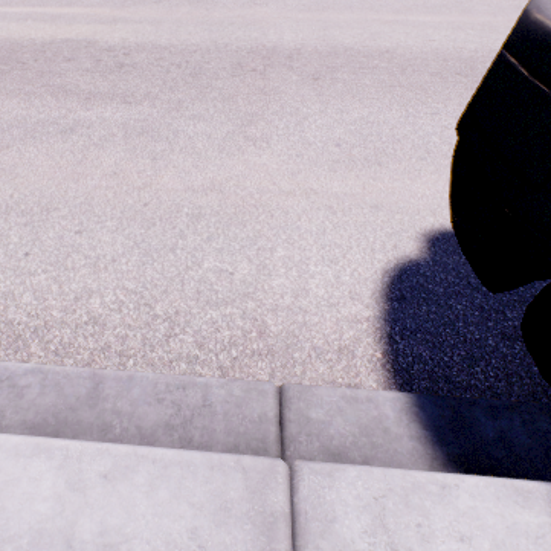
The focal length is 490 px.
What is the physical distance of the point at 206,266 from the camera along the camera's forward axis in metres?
2.35

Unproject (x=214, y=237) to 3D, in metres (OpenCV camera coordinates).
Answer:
(-0.33, -0.21, 2.52)

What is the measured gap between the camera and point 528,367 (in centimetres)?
211

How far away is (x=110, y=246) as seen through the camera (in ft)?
7.86

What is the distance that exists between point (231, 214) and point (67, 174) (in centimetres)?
109

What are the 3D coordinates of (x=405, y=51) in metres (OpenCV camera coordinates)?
(1.27, -2.25, 4.90)

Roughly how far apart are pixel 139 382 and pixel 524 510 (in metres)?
1.19

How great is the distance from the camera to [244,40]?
16.2ft

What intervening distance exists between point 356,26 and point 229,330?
469cm

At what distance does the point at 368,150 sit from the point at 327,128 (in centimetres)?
38

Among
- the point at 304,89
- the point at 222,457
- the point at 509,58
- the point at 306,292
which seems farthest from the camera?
the point at 304,89

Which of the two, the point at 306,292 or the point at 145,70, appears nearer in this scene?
the point at 306,292

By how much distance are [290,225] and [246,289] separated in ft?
1.81

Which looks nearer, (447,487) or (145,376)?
(447,487)

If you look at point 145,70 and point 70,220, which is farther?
point 145,70

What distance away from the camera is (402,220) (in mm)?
2766

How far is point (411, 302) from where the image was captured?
2308 millimetres

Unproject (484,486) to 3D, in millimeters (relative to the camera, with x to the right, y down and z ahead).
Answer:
(527, 535, 1422)

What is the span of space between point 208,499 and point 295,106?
3155 millimetres

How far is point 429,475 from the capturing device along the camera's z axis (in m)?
1.42

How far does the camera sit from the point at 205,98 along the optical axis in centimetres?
380

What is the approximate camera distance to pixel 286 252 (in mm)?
2483

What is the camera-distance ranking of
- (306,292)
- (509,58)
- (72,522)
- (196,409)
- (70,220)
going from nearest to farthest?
(72,522) < (196,409) < (509,58) < (306,292) < (70,220)
